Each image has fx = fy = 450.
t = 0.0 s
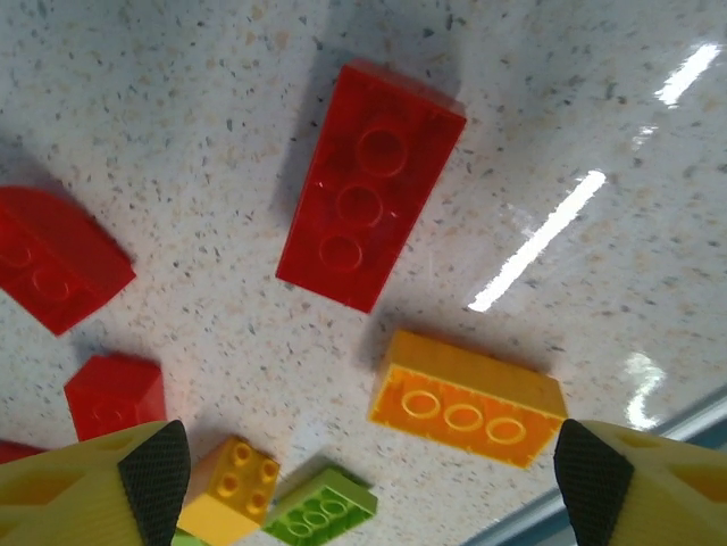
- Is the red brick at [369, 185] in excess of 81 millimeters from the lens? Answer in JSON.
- {"answer": true}
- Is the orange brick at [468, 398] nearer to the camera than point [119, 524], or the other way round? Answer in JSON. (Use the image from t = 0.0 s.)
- {"answer": "point [119, 524]"}
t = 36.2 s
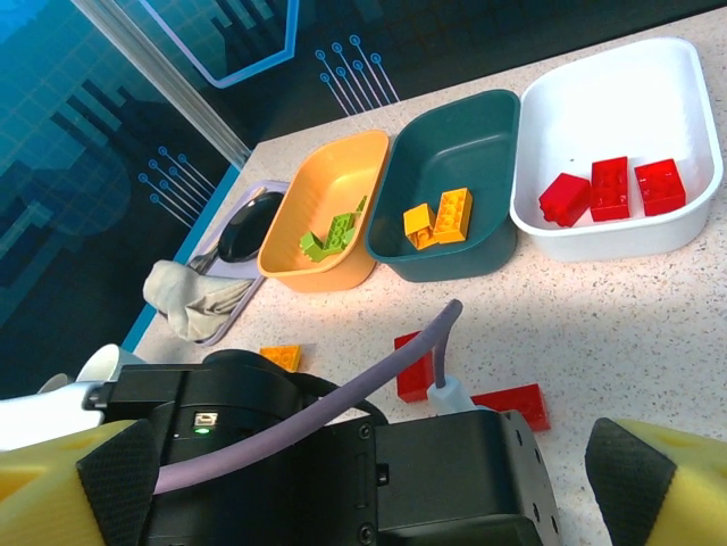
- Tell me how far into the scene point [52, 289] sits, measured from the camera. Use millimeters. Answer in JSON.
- {"answer_mm": 729}
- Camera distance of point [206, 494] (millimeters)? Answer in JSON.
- {"answer_mm": 134}
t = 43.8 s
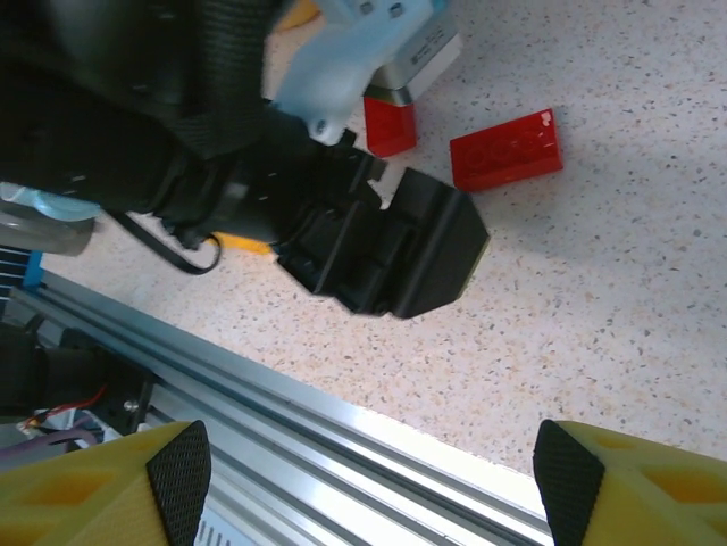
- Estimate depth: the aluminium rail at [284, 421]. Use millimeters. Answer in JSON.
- {"answer_mm": 363}
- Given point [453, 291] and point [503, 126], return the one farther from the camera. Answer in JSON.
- {"answer": "point [503, 126]"}
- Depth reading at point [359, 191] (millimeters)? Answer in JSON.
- {"answer_mm": 173}
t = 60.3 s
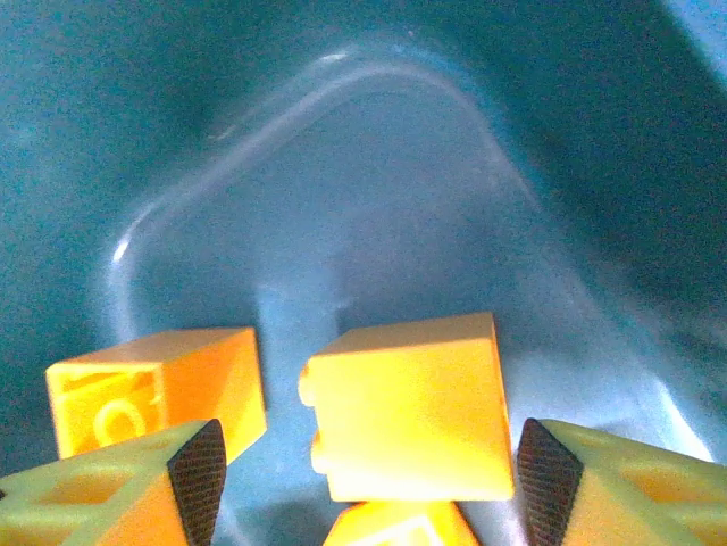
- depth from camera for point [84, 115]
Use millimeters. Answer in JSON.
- {"answer_mm": 106}
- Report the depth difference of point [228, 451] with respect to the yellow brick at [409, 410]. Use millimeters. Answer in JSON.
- {"answer_mm": 28}
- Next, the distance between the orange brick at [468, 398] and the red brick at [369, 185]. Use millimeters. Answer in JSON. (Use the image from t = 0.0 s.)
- {"answer_mm": 84}
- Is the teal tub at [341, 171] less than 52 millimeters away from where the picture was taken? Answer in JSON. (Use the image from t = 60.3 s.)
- {"answer": false}
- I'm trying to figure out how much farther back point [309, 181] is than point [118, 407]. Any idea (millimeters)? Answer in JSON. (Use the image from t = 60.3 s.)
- {"answer_mm": 24}
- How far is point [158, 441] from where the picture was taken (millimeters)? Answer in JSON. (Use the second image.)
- {"answer_mm": 147}
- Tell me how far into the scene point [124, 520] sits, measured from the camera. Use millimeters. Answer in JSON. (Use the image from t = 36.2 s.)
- {"answer_mm": 82}
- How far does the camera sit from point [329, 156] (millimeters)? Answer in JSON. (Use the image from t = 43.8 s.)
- {"answer_mm": 180}
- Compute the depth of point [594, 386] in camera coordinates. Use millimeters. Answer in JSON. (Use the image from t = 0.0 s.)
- {"answer_mm": 170}
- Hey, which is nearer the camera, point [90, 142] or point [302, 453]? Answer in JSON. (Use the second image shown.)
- {"answer": "point [302, 453]"}
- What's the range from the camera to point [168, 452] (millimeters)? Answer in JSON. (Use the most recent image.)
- {"answer_mm": 75}
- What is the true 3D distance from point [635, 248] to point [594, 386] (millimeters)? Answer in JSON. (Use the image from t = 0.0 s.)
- {"answer_mm": 60}
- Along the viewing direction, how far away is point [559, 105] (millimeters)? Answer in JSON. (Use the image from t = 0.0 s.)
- {"answer_mm": 120}
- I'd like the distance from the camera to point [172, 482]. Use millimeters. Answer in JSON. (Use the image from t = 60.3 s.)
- {"answer_mm": 71}
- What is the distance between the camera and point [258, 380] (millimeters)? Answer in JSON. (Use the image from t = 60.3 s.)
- {"answer_mm": 132}
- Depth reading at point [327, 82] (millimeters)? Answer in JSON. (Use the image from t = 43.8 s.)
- {"answer_mm": 176}
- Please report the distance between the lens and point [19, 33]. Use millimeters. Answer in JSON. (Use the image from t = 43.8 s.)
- {"answer_mm": 97}
